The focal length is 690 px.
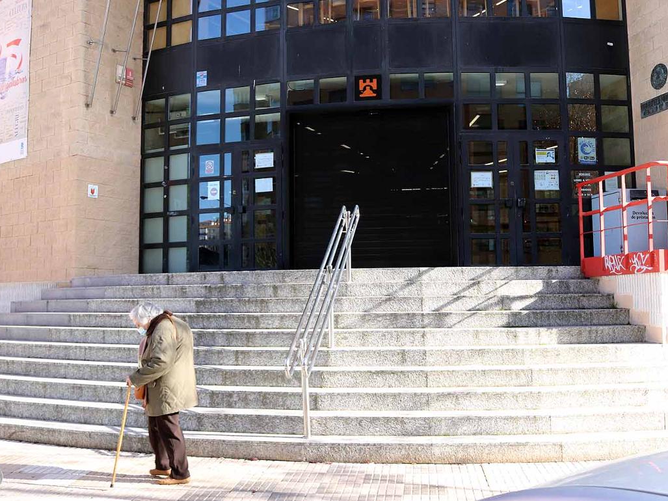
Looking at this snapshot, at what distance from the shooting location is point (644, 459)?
193 centimetres

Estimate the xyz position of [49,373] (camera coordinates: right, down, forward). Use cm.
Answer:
(-345, 149, 843)

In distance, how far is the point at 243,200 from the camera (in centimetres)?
1278

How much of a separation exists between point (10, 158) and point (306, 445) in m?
10.1

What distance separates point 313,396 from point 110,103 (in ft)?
27.9

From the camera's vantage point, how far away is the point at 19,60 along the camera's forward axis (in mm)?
13632

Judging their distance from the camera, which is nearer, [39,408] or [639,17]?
[39,408]

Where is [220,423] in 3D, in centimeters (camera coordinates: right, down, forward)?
(-111, 170, 679)

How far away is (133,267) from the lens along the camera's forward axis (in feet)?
43.8

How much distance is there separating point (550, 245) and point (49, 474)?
8736mm

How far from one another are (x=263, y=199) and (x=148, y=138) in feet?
9.61

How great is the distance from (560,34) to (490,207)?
336 cm

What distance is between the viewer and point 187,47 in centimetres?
1355

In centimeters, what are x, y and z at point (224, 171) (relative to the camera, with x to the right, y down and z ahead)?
(-206, -148, 1301)

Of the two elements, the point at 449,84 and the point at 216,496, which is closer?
the point at 216,496

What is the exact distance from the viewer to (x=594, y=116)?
12230 mm

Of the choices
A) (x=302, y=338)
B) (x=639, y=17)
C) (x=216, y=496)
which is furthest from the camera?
(x=639, y=17)

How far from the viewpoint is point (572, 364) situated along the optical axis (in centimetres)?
729

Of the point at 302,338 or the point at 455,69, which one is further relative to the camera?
the point at 455,69

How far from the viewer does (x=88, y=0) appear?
12.8 meters

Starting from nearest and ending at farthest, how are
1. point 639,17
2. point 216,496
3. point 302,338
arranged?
point 216,496, point 302,338, point 639,17

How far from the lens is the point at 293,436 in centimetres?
656

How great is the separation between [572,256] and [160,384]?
8236mm
